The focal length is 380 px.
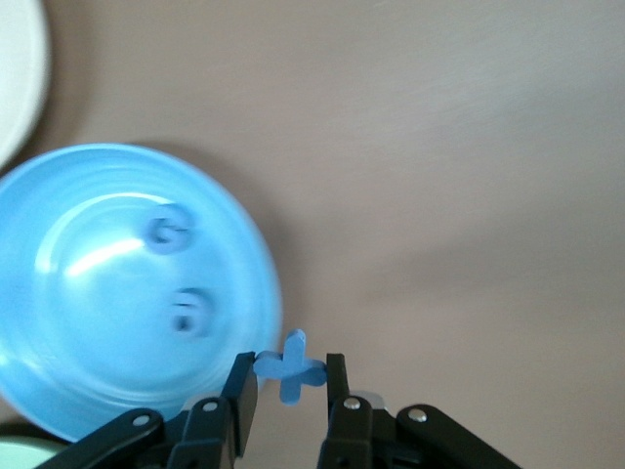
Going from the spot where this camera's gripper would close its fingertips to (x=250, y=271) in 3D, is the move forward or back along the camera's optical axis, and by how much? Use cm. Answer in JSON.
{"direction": "forward", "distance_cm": 7.6}

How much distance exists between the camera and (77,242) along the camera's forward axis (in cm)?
24.6

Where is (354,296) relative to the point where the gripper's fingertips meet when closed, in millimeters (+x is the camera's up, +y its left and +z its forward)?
(20, -37, 87)

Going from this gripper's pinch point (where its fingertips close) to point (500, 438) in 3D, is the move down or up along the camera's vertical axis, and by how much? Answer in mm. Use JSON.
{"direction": "down", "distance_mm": 84}

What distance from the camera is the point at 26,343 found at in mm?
251

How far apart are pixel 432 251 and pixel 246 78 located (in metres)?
0.159

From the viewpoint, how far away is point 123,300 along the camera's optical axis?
0.252 m

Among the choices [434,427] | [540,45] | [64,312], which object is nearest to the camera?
[434,427]

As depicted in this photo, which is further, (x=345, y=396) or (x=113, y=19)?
(x=113, y=19)

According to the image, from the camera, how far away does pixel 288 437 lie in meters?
0.272

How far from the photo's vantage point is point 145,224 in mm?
239

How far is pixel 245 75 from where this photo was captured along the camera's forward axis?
0.757 feet

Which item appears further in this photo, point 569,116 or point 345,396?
point 569,116

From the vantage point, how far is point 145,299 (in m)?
0.252

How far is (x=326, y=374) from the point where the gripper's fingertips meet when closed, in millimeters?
28

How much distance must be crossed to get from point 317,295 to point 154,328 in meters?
0.113

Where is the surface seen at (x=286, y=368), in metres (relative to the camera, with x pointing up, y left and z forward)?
(-0.052, 0.011, 0.148)

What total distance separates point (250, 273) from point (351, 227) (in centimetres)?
7.1

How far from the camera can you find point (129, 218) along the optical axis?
0.242 m

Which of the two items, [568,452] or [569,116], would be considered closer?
[569,116]

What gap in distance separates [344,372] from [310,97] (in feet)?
0.540

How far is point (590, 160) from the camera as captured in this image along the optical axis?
0.762 ft

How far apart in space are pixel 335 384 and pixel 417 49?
7.74 inches

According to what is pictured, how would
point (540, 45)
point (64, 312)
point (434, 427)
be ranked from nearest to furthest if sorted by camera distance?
point (434, 427) < point (540, 45) < point (64, 312)

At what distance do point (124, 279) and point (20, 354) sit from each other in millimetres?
86

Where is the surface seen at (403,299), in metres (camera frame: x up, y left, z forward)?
(-0.042, -0.059, 0.250)

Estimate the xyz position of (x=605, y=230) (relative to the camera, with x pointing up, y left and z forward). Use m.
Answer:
(0.004, -0.186, 0.239)
